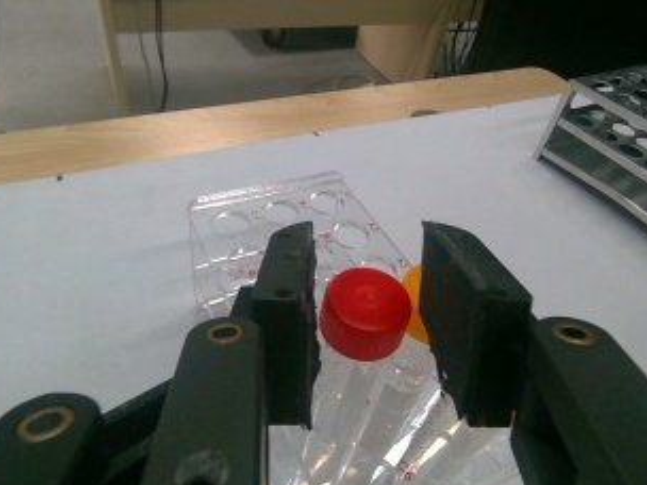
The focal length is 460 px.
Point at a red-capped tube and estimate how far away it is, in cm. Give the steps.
Position in the image: (365, 313)
Opposite edges: (346, 356), (382, 272)
Size in pixels = √((382 − 346)² + (356 − 272)²) = 91 px
Actual size ≈ 1.9 cm
Depth = focal length × actual size ÷ size in pixels = 460 × 1.9 ÷ 91 = 9.6 cm
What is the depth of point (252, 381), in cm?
6.1
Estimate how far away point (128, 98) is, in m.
1.638
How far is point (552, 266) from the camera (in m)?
0.313
